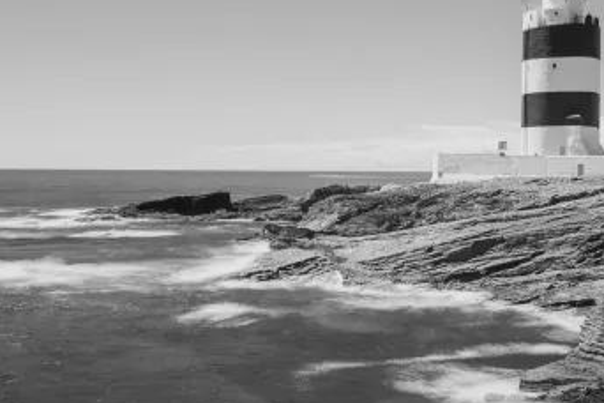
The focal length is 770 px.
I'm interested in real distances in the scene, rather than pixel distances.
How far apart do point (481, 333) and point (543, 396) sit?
8.15 metres

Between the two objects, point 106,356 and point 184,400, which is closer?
point 184,400

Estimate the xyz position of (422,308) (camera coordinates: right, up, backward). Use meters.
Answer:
(5.23, -4.62, -32.79)

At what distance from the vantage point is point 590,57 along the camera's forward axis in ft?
174

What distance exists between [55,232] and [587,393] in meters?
58.3

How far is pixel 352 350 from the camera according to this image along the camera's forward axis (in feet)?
86.8

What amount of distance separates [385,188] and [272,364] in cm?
3497

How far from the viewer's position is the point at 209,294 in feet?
123

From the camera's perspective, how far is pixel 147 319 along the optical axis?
3225 centimetres

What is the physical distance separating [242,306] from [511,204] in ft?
61.7

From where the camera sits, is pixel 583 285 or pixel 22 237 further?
pixel 22 237

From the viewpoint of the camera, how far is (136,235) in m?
65.4

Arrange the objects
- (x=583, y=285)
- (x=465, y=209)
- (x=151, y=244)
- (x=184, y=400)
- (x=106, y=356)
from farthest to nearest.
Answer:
(x=151, y=244) > (x=465, y=209) > (x=583, y=285) > (x=106, y=356) > (x=184, y=400)

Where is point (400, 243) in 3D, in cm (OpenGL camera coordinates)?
(541, -229, -4195)

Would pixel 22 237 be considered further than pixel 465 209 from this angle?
Yes

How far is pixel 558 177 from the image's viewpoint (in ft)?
162

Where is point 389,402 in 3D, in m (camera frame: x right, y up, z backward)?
(2.41, -5.49, -20.92)

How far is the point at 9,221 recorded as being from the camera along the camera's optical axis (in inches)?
3296

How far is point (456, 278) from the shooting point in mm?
37006

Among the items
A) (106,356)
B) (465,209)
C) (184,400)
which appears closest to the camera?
(184,400)

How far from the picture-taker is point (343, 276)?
4002 cm

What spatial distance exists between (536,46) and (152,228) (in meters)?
37.4

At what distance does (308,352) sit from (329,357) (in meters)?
1.00
